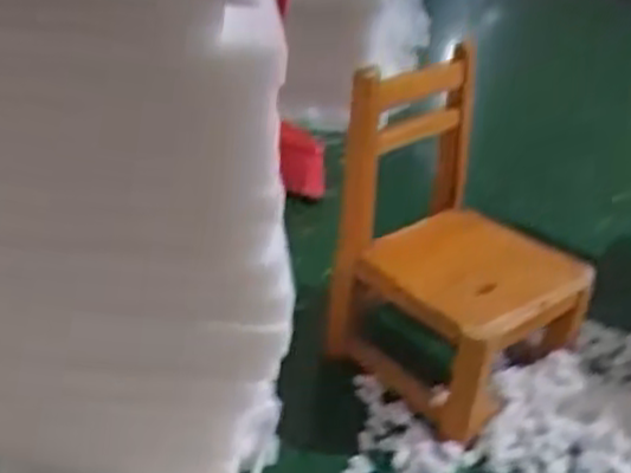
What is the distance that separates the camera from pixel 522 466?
110.3 centimetres

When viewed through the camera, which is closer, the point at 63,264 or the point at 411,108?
the point at 63,264

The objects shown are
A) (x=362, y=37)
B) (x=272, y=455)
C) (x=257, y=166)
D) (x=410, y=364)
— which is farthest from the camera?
(x=362, y=37)

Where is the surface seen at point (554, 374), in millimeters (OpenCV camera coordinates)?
(312, 180, 1171)

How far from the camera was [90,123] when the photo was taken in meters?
0.656

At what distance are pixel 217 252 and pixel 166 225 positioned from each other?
5.1 centimetres

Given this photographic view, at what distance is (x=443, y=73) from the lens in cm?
119.9

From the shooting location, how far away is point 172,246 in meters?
0.768

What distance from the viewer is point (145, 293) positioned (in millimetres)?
759

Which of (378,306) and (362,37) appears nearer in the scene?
(378,306)

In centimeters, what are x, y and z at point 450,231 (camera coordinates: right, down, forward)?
(18.2, -0.7, 120.5)

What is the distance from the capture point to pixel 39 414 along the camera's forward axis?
0.805 m

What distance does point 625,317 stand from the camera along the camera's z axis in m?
1.584

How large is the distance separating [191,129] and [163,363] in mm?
218

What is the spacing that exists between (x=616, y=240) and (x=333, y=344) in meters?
0.633

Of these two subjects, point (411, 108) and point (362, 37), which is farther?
point (362, 37)

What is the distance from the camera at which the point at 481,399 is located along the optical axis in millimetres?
1147

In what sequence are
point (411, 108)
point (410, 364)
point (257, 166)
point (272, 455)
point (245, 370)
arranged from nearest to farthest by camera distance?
point (257, 166), point (245, 370), point (272, 455), point (411, 108), point (410, 364)

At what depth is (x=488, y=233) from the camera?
1166 mm

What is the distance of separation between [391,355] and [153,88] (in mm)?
799

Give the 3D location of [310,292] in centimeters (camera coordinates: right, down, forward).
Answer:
(-0.8, 9.7, 153.2)

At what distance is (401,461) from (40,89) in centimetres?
68.0

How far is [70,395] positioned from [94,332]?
0.226 feet
